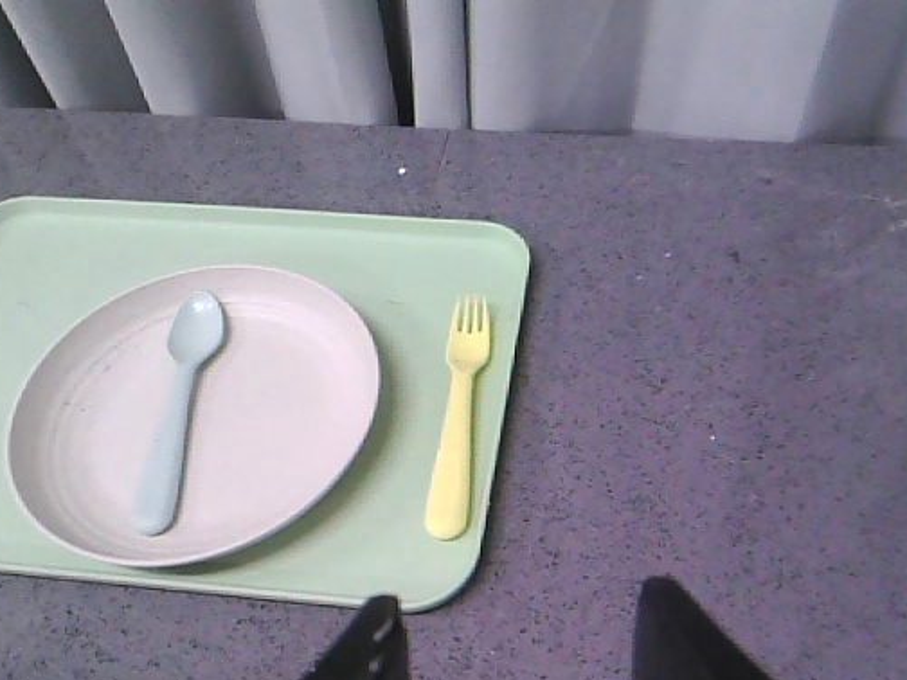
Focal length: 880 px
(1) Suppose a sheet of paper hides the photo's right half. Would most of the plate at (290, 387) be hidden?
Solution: No
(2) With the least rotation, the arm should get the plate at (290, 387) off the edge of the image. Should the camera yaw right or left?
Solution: Right
